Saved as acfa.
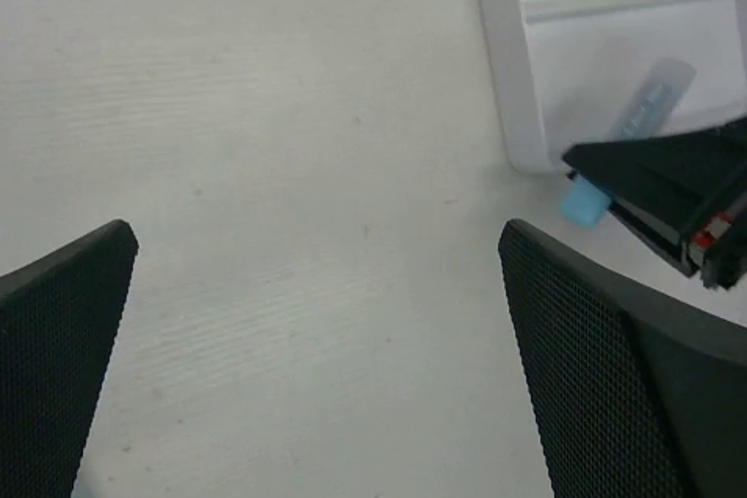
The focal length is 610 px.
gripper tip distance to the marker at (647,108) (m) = 0.363
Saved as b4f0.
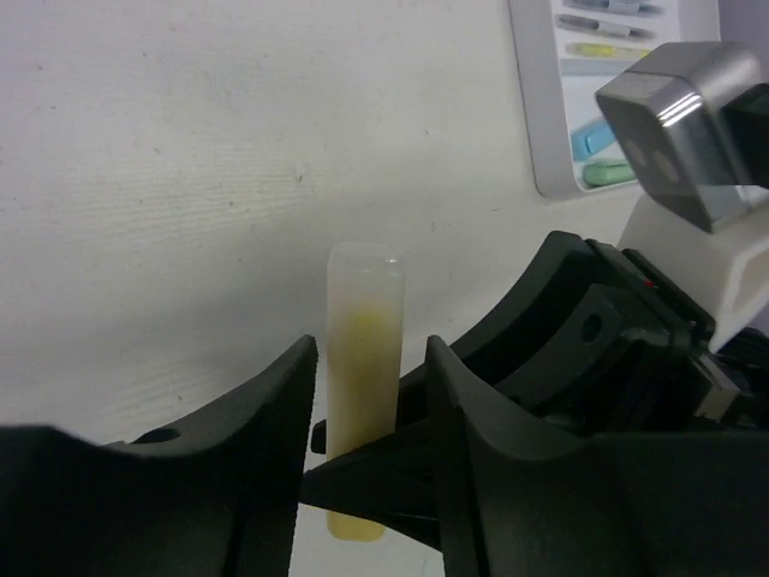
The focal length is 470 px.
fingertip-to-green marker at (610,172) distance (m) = 0.378
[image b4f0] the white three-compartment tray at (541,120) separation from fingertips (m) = 0.295
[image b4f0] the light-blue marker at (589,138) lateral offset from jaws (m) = right by 0.181
